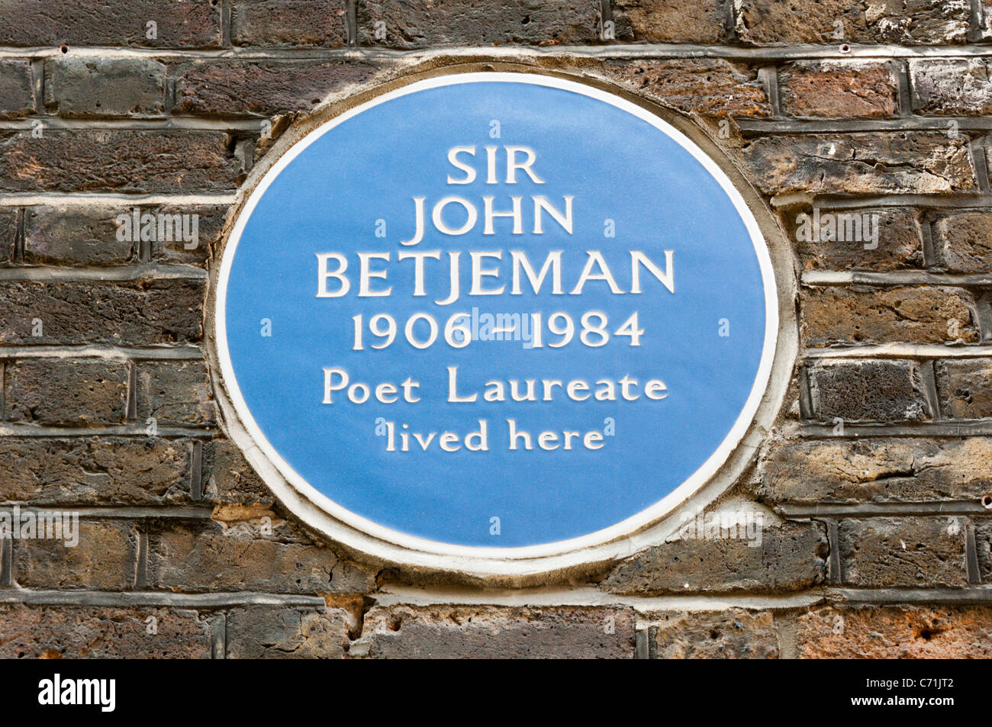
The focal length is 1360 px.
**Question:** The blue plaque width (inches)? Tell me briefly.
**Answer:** 19.1 inches wide.

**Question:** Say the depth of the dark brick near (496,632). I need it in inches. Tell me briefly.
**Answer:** It's roughly 45.2 inches from the lens.

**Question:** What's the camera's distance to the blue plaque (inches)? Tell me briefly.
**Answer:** Somewhere near 46.8 inches.

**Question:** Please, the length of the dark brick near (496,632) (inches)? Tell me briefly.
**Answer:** Probably 9.4 inches.

